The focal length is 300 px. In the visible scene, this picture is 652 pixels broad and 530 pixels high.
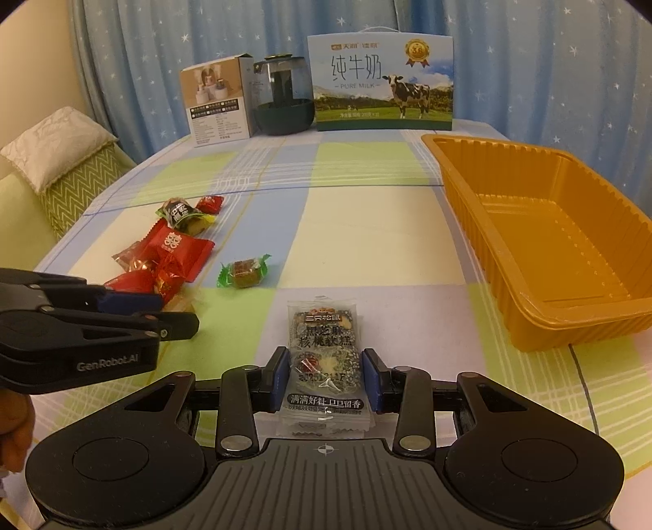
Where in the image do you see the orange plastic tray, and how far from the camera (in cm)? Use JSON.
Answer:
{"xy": [469, 196], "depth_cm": 19.1}

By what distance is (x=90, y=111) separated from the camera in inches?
40.25

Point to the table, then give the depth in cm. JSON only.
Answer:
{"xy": [367, 245], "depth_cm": 26.5}

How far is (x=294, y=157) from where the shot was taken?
1.455 feet

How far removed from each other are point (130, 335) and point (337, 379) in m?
0.097

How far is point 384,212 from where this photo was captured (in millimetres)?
303

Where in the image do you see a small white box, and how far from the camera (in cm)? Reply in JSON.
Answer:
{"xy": [216, 106], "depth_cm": 52.6}

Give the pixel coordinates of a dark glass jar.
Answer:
(283, 100)

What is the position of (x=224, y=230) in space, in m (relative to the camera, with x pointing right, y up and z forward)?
(-0.105, 0.054, 0.308)

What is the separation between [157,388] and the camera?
7.8cm

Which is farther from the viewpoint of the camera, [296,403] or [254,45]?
[254,45]

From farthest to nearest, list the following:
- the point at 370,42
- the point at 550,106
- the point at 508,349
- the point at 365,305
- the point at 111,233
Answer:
1. the point at 550,106
2. the point at 370,42
3. the point at 111,233
4. the point at 365,305
5. the point at 508,349

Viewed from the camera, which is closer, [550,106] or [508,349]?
[508,349]

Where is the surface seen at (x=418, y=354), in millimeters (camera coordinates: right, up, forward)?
(58, -45, 179)

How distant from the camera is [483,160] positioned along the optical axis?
297 mm

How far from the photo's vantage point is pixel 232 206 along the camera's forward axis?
34.4 centimetres

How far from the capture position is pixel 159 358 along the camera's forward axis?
0.192 metres

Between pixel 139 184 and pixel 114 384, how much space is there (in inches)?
16.57

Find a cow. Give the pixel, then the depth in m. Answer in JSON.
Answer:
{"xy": [410, 94], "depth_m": 0.488}

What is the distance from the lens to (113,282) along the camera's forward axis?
0.703 ft

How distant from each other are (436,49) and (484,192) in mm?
341

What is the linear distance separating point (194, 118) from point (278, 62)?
0.695ft
